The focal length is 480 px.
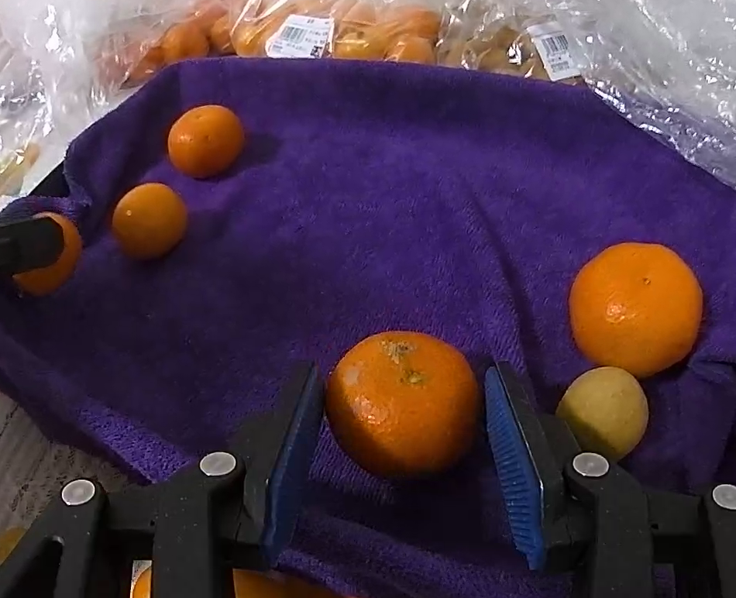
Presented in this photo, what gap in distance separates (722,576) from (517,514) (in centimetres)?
4.1

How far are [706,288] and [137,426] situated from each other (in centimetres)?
18.9

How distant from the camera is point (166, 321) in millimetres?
177

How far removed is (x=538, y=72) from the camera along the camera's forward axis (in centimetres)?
22.0

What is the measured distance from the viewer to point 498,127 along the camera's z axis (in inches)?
8.28

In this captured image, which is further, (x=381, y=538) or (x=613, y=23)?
(x=613, y=23)

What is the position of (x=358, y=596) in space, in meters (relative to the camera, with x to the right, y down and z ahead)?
(-0.004, 0.080, 0.110)

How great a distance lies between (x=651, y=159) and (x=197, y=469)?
19.7 centimetres

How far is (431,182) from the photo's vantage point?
0.678 ft

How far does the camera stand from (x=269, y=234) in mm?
201

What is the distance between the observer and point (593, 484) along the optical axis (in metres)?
0.071

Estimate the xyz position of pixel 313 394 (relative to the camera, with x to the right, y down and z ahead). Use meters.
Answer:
(-0.013, 0.022, 0.109)

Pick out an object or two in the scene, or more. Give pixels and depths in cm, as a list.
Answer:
- small yellow fruit [602, 411]: 11.3 cm
- large orange [404, 403]: 11.1 cm

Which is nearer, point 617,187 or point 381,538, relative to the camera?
point 381,538

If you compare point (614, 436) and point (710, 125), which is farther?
point (710, 125)

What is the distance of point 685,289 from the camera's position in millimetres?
115

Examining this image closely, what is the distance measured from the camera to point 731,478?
102 millimetres

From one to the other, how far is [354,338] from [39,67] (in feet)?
1.097
